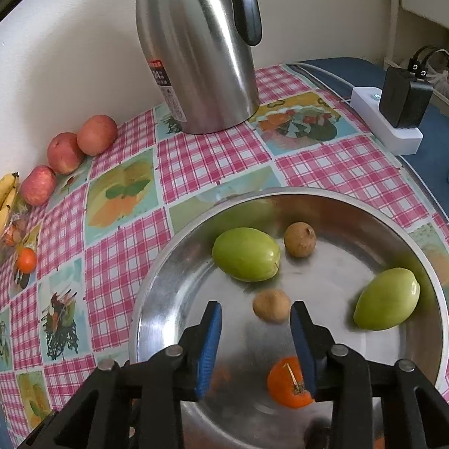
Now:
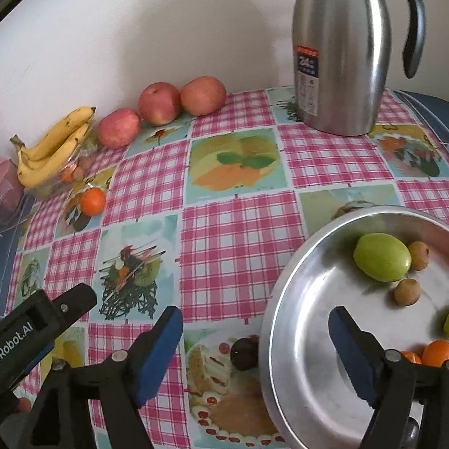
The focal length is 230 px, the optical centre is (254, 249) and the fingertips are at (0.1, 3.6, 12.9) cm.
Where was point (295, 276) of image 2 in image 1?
[151, 297]
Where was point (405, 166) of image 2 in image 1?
[289, 140]
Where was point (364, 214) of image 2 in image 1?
[212, 214]
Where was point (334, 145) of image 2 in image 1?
[208, 145]
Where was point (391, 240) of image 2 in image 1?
[246, 233]
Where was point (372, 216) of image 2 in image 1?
[223, 212]
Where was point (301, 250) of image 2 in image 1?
[151, 270]
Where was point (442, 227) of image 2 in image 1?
[324, 197]
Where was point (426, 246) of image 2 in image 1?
[307, 225]
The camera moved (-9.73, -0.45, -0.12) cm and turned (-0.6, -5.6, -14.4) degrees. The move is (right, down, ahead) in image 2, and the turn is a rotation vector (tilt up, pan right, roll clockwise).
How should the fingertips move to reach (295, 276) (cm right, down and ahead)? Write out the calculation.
Match in image 1: (151, 297)
Lens distortion: too large to triangulate
Estimated depth ≈ 16.3 cm
Right of the camera = (x - centre x) · depth / focal length = (295 - 254) · 16.3 / 230 = 2.9 cm
Down from the camera = (y - centre y) · depth / focal length = (276 - 249) · 16.3 / 230 = 1.9 cm
From the fingertips = (right, down, depth) - fingertips = (2.9, 1.9, 16.3) - (0.1, 3.6, 12.9) = (2.8, -1.7, 3.4) cm
Between the fingers? no
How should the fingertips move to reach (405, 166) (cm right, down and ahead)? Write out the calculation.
Match in image 1: (289, 140)
Lens distortion: too large to triangulate
Estimated depth ≈ 22.4 cm
Right of the camera ≈ 18.6 cm
Down from the camera ≈ -10.2 cm
From the fingertips = (right, down, depth) - fingertips = (18.6, -10.2, 22.4) - (0.1, 3.6, 12.9) = (18.5, -13.8, 9.5) cm
Between the fingers? no
